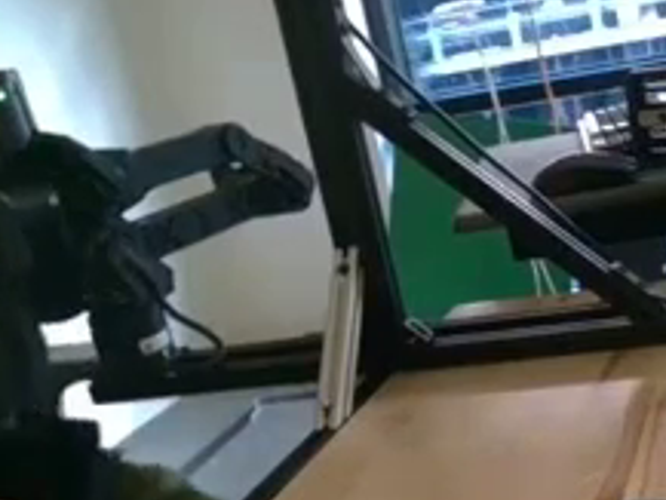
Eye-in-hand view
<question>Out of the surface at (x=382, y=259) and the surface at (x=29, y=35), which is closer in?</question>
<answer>The surface at (x=382, y=259).</answer>
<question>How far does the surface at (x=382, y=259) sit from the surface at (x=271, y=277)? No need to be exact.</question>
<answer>2.42 meters.</answer>
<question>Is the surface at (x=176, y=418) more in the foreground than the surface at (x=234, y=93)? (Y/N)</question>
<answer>Y.</answer>
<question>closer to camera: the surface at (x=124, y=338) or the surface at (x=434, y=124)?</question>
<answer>The surface at (x=434, y=124).</answer>
